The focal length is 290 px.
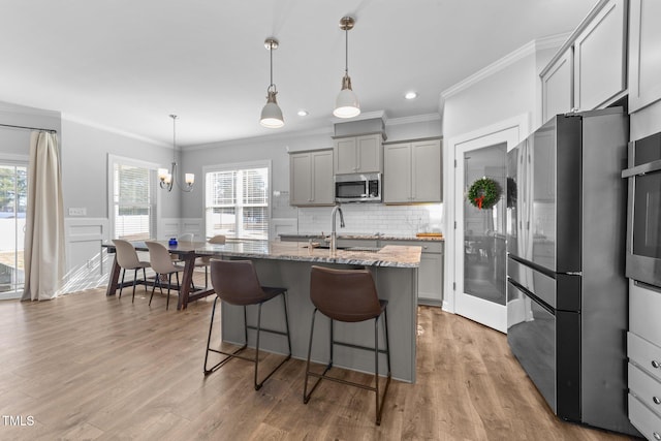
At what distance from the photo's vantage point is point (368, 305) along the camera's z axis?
5.65ft

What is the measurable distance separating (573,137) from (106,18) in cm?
346

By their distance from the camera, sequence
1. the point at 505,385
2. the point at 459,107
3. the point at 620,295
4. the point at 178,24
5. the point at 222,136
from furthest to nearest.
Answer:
the point at 222,136 > the point at 459,107 > the point at 178,24 > the point at 505,385 > the point at 620,295

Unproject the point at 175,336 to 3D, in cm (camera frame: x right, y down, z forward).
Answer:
(-155, 115, 291)

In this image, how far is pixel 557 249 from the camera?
5.52 feet

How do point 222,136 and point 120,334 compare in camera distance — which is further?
point 222,136

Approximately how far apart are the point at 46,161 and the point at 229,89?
9.86 feet

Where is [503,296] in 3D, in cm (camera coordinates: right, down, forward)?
(179, 79, 302)

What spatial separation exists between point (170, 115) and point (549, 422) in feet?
17.9

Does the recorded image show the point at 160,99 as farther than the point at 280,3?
Yes

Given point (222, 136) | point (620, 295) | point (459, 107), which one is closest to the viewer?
point (620, 295)

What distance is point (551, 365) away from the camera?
69.5 inches

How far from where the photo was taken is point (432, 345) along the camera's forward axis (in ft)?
8.93

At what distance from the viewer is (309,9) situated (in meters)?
2.28

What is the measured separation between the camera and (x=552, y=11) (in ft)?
7.71

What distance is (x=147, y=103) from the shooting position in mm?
4109

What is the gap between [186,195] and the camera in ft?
21.3

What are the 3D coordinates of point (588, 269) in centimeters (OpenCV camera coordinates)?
(144, 27, 163)

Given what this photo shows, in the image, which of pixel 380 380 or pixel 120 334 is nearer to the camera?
pixel 380 380

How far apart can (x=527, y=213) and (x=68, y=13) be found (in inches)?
150

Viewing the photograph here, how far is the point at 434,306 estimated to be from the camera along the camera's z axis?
3938 millimetres

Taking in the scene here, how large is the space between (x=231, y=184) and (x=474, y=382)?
536 centimetres

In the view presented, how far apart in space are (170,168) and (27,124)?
228cm
